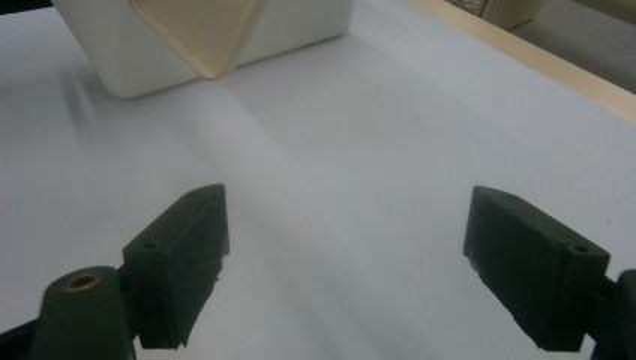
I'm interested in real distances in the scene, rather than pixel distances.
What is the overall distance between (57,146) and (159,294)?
0.266m

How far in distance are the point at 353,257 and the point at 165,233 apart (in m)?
0.155

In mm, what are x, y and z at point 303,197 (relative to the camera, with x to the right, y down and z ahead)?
(-10, 13, 237)

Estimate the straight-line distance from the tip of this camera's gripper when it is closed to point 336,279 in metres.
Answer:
0.104

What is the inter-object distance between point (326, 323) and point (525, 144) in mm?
228

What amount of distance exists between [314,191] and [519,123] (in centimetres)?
20.4

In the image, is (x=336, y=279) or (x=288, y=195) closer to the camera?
(x=336, y=279)

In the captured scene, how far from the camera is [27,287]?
0.191 m

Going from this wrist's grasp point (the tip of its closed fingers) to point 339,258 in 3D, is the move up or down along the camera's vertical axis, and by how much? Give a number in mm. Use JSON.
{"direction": "down", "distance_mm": 44}

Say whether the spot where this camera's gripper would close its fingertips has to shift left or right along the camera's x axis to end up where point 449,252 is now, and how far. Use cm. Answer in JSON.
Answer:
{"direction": "right", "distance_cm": 7.8}

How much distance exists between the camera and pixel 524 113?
306mm

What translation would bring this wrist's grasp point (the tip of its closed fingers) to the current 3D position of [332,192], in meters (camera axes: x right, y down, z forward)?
(0.002, 0.003, 0.128)

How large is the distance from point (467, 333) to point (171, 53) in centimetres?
30.7

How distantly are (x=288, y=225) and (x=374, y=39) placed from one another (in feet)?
0.866

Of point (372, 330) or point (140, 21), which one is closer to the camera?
point (372, 330)

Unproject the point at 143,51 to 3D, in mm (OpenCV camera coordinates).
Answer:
(-145, -107, 271)

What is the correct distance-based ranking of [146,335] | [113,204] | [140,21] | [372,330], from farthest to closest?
[140,21]
[113,204]
[372,330]
[146,335]

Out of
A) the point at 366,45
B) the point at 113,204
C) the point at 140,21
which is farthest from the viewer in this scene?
the point at 366,45

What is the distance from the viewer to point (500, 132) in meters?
0.288

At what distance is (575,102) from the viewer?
0.320m

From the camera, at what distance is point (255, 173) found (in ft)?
0.818

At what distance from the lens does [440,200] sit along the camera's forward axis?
0.788 feet

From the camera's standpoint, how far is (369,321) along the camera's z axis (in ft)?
0.609

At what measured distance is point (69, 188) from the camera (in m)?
0.235

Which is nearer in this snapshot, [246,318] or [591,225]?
[246,318]

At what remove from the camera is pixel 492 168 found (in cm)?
26.1

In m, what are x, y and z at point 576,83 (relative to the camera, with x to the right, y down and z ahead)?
(0.303, -0.113, 0.378)
